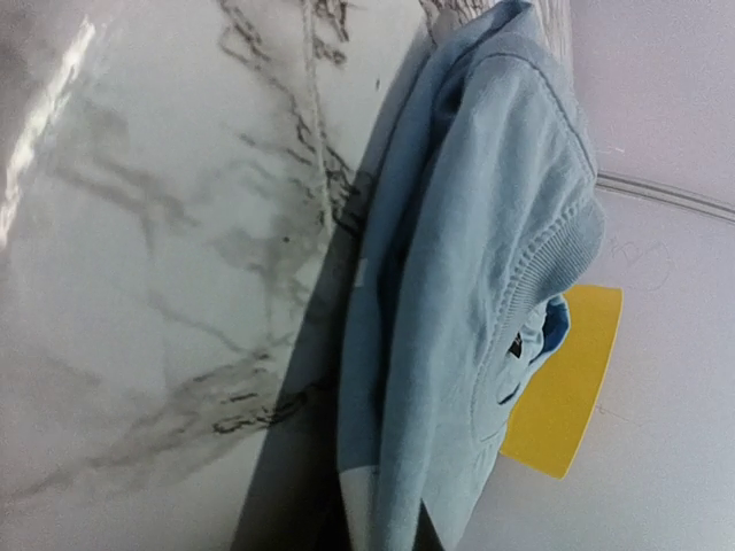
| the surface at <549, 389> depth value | 49 centimetres |
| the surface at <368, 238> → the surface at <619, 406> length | 75 centimetres |
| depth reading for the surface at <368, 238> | 7 centimetres |
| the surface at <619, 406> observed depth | 61 centimetres |
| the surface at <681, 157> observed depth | 52 centimetres |
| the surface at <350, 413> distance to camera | 7 centimetres |
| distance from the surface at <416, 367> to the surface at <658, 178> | 81 centimetres |
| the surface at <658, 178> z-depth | 61 centimetres |
